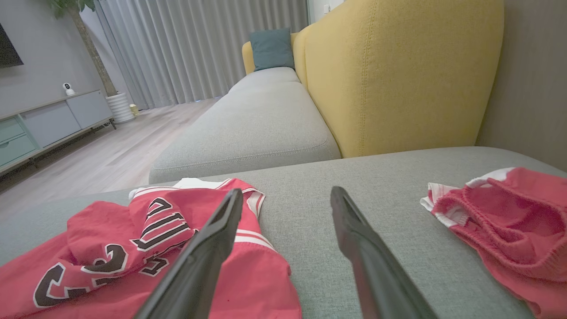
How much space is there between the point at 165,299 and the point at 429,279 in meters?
0.21

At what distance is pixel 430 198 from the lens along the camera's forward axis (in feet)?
0.83

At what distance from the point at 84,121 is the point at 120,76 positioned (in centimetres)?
143.1

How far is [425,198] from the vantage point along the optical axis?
26.2cm

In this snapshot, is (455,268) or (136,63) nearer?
(455,268)

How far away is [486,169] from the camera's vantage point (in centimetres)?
32.6

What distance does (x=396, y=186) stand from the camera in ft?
1.01

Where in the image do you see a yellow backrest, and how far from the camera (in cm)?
[398,75], 43.1 cm

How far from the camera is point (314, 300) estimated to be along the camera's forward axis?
0.607ft

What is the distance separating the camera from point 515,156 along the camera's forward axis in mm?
363

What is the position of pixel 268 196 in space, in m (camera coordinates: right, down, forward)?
(-0.022, 0.029, 0.325)

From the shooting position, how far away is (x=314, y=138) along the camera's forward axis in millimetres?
609

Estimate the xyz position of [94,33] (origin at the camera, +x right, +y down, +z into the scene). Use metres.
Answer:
(-2.623, -2.000, 2.884)

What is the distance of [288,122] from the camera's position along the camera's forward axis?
694 mm

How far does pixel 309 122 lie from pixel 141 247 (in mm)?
591

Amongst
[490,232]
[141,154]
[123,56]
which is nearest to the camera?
[490,232]

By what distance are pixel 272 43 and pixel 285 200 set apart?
103.20 inches

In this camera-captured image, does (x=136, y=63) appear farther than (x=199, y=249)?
Yes
